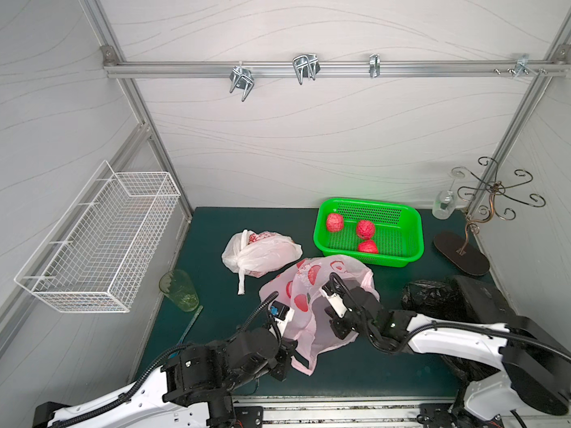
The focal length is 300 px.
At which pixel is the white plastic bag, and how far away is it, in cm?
(257, 255), 94.8 cm
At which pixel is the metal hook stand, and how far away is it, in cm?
(497, 190), 85.8 cm
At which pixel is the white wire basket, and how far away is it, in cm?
(125, 216), 77.9 cm
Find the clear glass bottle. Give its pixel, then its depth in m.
(444, 205), 0.976 m
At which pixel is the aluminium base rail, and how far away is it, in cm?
(309, 414), 76.7 cm
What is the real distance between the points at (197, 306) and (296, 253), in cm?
36.2
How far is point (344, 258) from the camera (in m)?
0.894
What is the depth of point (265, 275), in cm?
103.3
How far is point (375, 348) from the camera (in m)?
0.632
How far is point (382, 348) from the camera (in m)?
0.621
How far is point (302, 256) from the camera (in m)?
1.038
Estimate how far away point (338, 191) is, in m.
1.212
